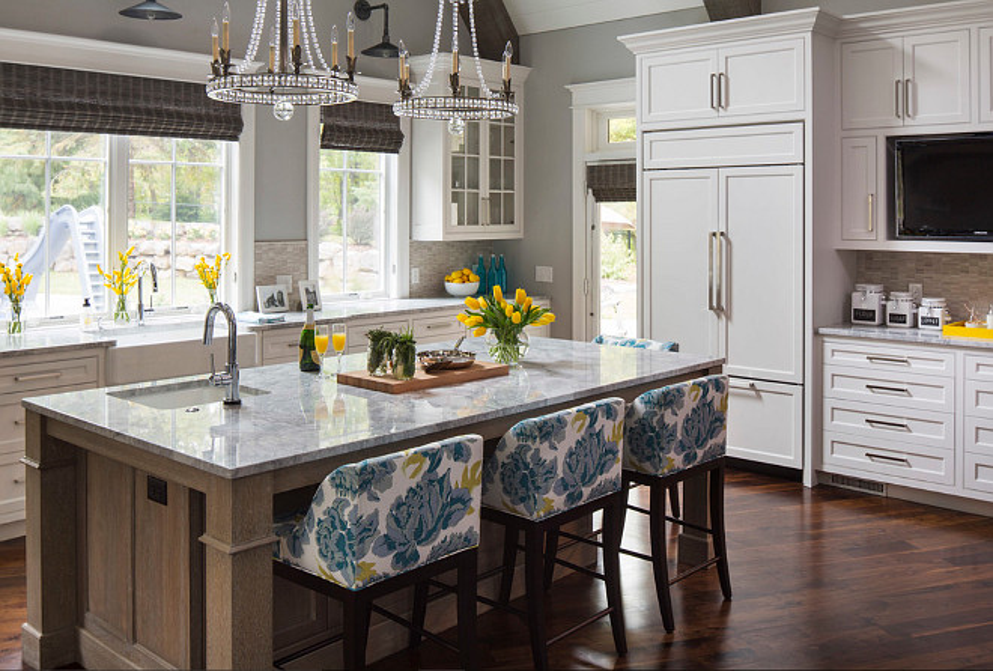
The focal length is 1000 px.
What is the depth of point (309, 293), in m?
6.578
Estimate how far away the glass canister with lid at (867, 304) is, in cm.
589.1
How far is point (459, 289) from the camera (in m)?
7.492
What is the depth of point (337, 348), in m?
4.004
